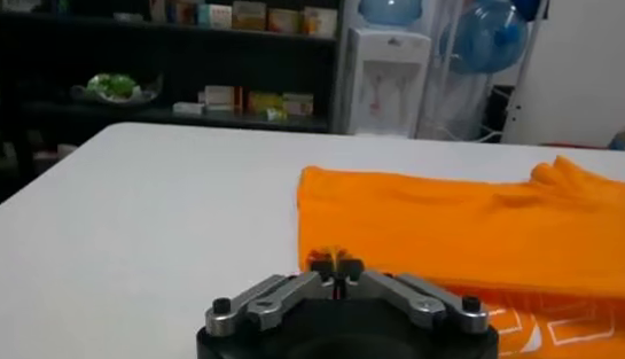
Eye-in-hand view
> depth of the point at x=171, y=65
1830 millimetres or so.
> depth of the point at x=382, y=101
1600 millimetres or so.
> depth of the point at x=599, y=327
274 millimetres or so.
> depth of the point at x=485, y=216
417 millimetres or so.
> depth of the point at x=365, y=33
1468 millimetres or so.
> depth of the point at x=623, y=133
2044 millimetres or so.
